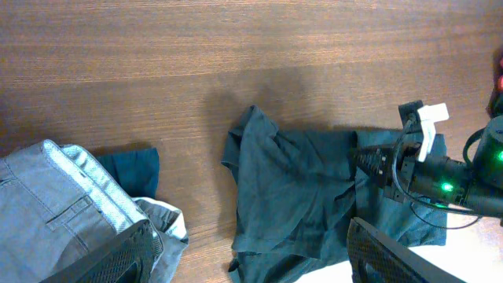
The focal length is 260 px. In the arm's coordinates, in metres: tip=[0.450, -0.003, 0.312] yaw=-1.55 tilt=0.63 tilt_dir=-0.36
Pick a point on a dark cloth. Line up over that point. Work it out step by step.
Dark cloth: at (131, 166)
Spot straight below the gripper: (198, 187)
Error right in the picture ≈ -0.095 m
Error up in the picture ≈ 0.032 m
Picture right, in the arm's axes = (cos(yaw), sin(yaw)) = (cos(-1.55), sin(-1.55)) = (0.021, -1.000)
Picture up, in the arm's axes = (-sin(yaw), cos(yaw)) = (1.000, 0.021)
Move = error right × picture right + error up × picture up = -0.095 × (0.021, -1.000) + 0.032 × (1.000, 0.021) = (0.030, 0.096) m
Goal = tip + move = (0.450, -0.003) + (0.030, 0.096) = (0.480, 0.093) m
Distance to move = √(0.030² + 0.096²) = 0.101 m
Lined up to begin with (within 0.02 m)? 0.101 ≥ 0.02, so no
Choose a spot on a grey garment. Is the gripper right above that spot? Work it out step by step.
Grey garment: at (67, 207)
Spot straight below the gripper: (198, 187)
Error right in the picture ≈ -0.147 m
Error up in the picture ≈ -0.017 m
Picture right, in the arm's axes = (cos(yaw), sin(yaw)) = (cos(-1.55), sin(-1.55)) = (0.021, -1.000)
Picture up, in the arm's axes = (-sin(yaw), cos(yaw)) = (1.000, 0.021)
Move = error right × picture right + error up × picture up = -0.147 × (0.021, -1.000) + (-0.017) × (1.000, 0.021) = (-0.020, 0.147) m
Goal = tip + move = (0.450, -0.003) + (-0.020, 0.147) = (0.430, 0.144) m
Distance to move = √((-0.020)² + 0.147²) = 0.148 m
Lined up (within 0.02 m)? 0.148 ≥ 0.02, so no
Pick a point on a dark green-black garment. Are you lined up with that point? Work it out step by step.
Dark green-black garment: at (304, 192)
Spot straight below the gripper: (198, 187)
Error right in the picture ≈ 0.172 m
Error up in the picture ≈ -0.009 m
Picture right, in the arm's axes = (cos(yaw), sin(yaw)) = (cos(-1.55), sin(-1.55)) = (0.021, -1.000)
Picture up, in the arm's axes = (-sin(yaw), cos(yaw)) = (1.000, 0.021)
Move = error right × picture right + error up × picture up = 0.172 × (0.021, -1.000) + (-0.009) × (1.000, 0.021) = (-0.005, -0.172) m
Goal = tip + move = (0.450, -0.003) + (-0.005, -0.172) = (0.445, -0.175) m
Distance to move = √((-0.005)² + (-0.172)²) = 0.172 m
Lined up (within 0.02 m)? 0.172 ≥ 0.02, so no
